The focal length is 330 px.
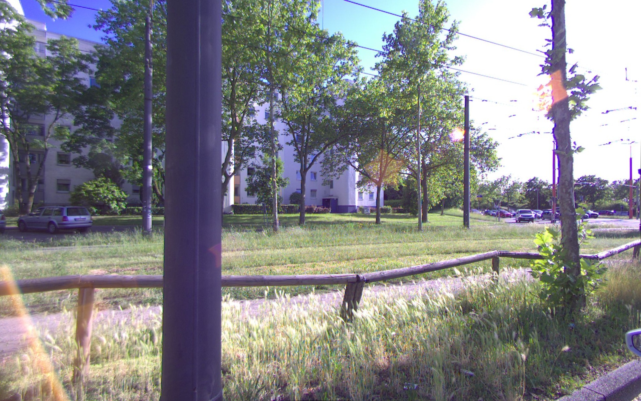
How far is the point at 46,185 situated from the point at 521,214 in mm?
59351

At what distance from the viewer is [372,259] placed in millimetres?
8435

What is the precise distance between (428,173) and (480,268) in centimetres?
3454

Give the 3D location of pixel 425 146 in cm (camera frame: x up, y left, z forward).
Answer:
(543, -1036, 3306)

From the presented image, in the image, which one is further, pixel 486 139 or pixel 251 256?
pixel 486 139

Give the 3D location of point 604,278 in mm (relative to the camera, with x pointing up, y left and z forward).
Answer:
(-1093, -4227, 4933)

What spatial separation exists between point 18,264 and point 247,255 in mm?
4879

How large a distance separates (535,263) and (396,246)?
623 centimetres

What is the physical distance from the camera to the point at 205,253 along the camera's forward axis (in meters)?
9.27

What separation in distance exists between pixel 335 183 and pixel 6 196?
38598 millimetres

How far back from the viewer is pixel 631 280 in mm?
4899

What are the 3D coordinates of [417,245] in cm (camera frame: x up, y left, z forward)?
(-137, -319, 1114)

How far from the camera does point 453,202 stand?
223 feet

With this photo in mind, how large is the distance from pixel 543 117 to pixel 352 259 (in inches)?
199

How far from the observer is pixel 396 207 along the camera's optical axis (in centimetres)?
5688

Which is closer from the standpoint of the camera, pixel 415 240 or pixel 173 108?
pixel 173 108

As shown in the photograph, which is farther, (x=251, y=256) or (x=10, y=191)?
(x=10, y=191)

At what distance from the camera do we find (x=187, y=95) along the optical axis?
1.81 meters

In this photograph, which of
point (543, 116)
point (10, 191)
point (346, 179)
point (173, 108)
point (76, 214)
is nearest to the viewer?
point (173, 108)

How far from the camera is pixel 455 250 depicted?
10.1m

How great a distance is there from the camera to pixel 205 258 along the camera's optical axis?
7.95 meters

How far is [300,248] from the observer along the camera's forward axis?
33.6ft

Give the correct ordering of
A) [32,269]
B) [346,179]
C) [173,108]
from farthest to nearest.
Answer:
[346,179] > [32,269] > [173,108]
